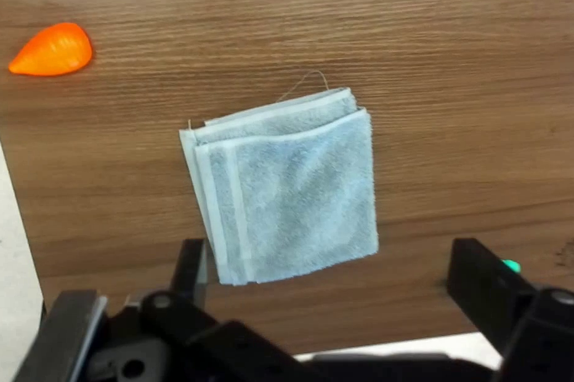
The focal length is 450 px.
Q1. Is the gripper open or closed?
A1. Open

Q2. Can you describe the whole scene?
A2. A folded light blue cloth lies on a brown wood-grain surface, with a bright orange, pointed object at the upper left. The black fingers of a gripper reach in from the bottom, and a small bit of green shows beside the right one. Pale areas are visible past the surface at the left and bottom edges.

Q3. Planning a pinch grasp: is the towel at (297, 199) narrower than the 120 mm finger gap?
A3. no

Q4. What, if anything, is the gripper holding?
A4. Nothing

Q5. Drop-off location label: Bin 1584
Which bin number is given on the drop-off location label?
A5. Bin 1584

